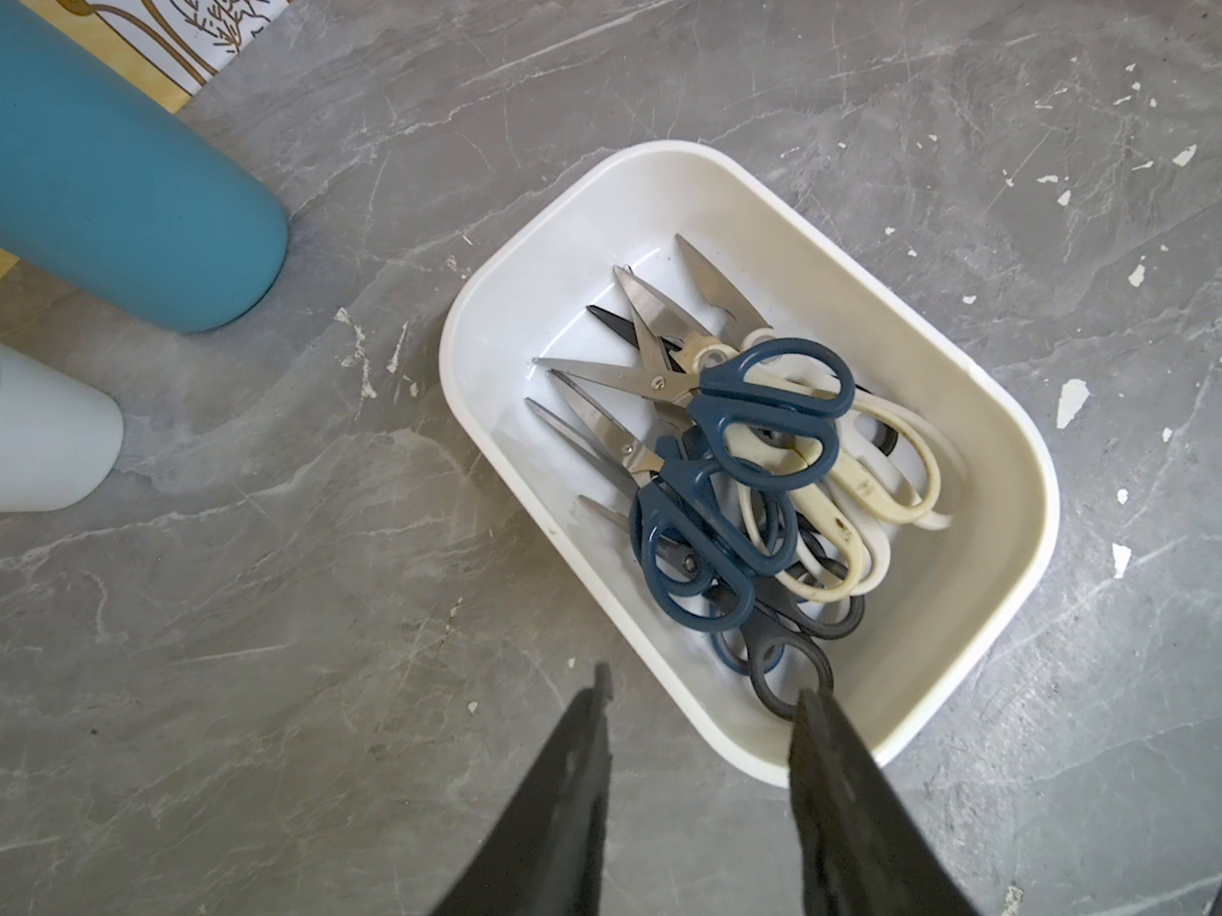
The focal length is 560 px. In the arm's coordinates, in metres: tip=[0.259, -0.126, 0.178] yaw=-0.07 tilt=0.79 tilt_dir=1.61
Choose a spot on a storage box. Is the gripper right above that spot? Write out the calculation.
Storage box: pixel (1015, 475)
Where the gripper would land: (731, 647)
Error right in the picture ≈ 0.113 m
Error up in the picture ≈ 0.061 m
Picture right, in the arm's axes = (cos(yaw), sin(yaw)) = (cos(-0.07), sin(-0.07)) = (0.998, -0.070)
Picture up, in the arm's axes = (-sin(yaw), cos(yaw)) = (0.070, 0.998)
Move = error right × picture right + error up × picture up = 0.113 × (0.998, -0.070) + 0.061 × (0.070, 0.998) = (0.117, 0.053) m
New position = tip + move = (0.259, -0.126) + (0.117, 0.053) = (0.376, -0.073) m
Length of the move = √(0.117² + 0.053²) = 0.128 m
Lined up (within 0.02 m)? 0.128 ≥ 0.02, so no
